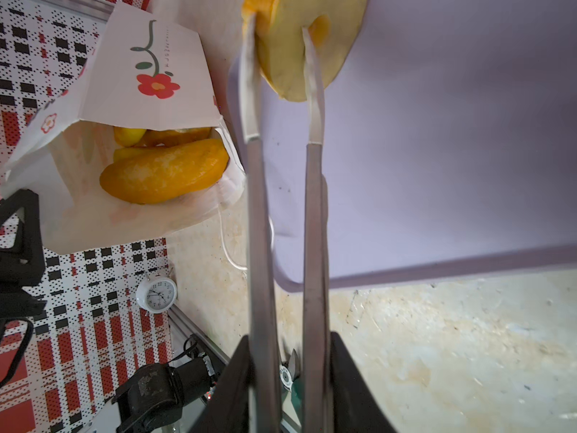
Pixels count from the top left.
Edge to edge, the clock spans 93 millimetres.
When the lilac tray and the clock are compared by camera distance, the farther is the clock.
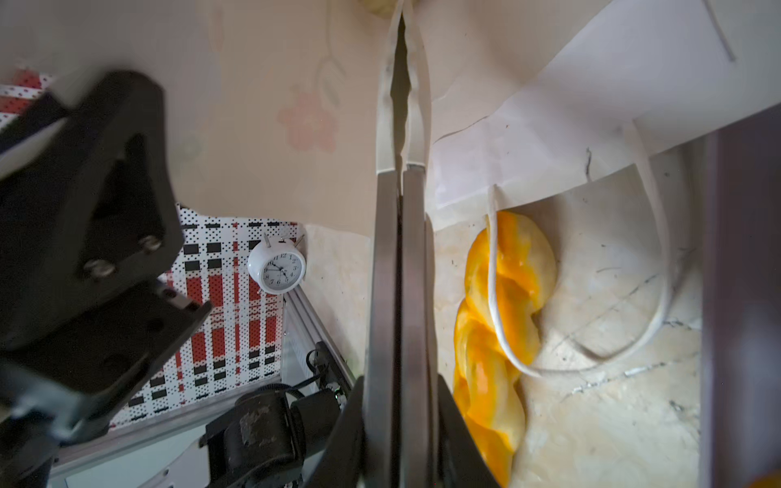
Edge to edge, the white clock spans 94 millimetres.
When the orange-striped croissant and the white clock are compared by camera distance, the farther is the white clock.
